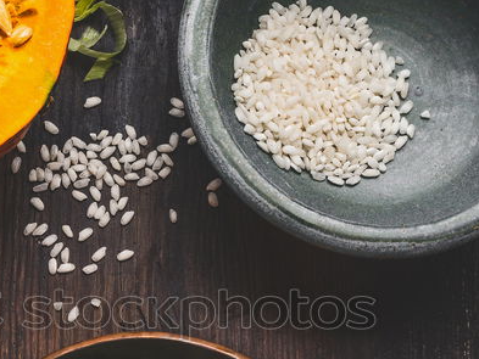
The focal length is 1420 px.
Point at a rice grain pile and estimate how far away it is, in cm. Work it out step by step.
Location: (322, 93)
Opposite edges: (259, 24), (385, 170)
Span in the image = √((385 - 259)² + (170 - 24)²) = 193 px
Real span ≈ 6.9 cm
Distance = focal length × real span / span in the image = 1420 × 6.9 / 193 = 50.8 cm
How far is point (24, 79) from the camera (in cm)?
45.7
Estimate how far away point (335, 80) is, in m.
0.503
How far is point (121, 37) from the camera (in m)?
0.507
